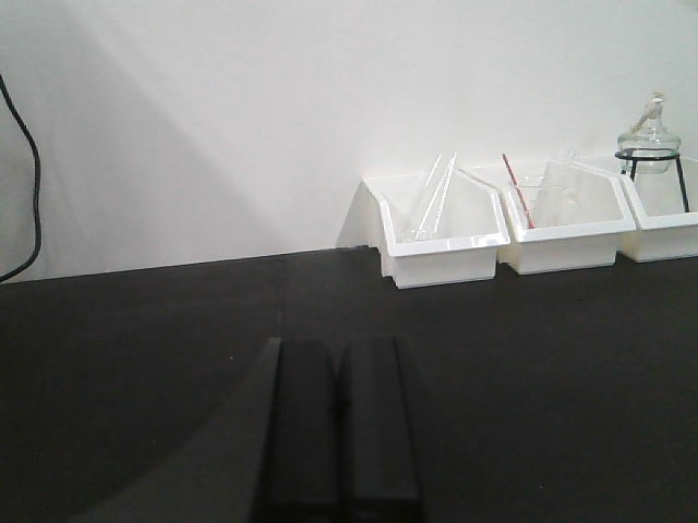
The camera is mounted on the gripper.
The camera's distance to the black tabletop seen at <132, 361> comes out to 0.568 m.
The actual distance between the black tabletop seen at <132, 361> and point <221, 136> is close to 0.382 m.
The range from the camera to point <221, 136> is 0.821 m.
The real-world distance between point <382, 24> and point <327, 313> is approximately 0.440 m.
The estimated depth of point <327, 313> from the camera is 0.641 m.
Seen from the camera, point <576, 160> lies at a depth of 0.875 m.
